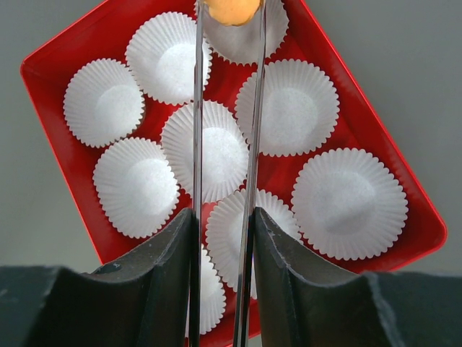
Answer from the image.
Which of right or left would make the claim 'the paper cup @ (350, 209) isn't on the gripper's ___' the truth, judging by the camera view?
left

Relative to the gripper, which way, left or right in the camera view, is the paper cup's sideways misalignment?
right

